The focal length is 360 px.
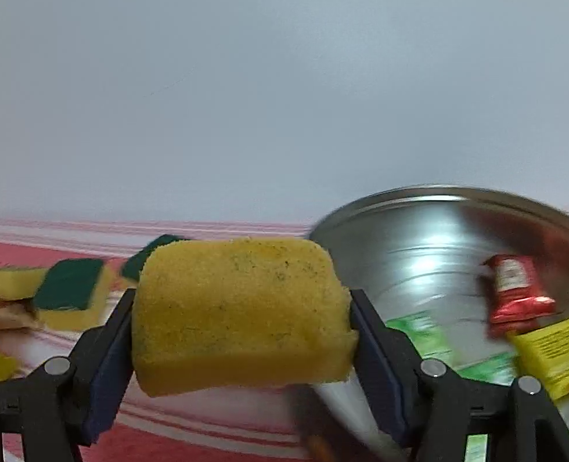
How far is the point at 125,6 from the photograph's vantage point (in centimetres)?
28.2

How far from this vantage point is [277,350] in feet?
0.32

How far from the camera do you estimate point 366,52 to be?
0.30 m

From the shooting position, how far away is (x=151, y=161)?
1.213 ft

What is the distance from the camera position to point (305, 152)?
0.35m

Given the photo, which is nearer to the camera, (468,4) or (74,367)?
(74,367)

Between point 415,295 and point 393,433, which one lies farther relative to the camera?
point 415,295

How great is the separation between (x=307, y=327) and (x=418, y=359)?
33 mm

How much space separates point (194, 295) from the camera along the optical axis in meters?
0.10

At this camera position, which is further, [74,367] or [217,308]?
[217,308]

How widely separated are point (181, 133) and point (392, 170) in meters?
0.22

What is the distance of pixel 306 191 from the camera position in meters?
0.38

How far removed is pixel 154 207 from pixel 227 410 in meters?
0.27

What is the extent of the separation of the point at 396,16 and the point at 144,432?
0.38 meters

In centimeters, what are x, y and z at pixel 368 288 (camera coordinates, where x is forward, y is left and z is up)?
(27.4, -6.7, -4.6)

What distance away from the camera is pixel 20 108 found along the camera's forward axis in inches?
13.50

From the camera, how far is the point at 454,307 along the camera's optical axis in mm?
257

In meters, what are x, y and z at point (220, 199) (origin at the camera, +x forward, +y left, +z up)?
(0.386, 0.070, 0.034)

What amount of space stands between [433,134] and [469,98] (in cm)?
5.6

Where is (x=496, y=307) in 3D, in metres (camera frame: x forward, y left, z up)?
(0.234, -0.162, -0.061)

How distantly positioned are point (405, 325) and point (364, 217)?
102 mm

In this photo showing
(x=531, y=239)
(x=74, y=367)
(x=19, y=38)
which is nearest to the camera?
(x=74, y=367)

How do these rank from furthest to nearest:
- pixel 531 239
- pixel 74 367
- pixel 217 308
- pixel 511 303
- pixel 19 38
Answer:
pixel 19 38
pixel 531 239
pixel 511 303
pixel 217 308
pixel 74 367
